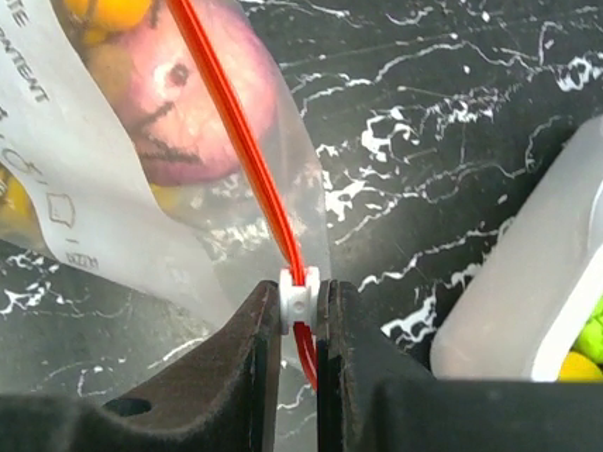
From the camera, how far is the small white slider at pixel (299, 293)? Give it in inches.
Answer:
5.4 in
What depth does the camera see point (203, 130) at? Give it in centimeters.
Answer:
16.4 cm
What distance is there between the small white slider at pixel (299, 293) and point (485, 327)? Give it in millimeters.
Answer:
259 mm
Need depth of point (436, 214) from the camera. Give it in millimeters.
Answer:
437 mm
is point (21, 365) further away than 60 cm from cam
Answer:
no
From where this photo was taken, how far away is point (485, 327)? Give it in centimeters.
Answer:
36.5 cm
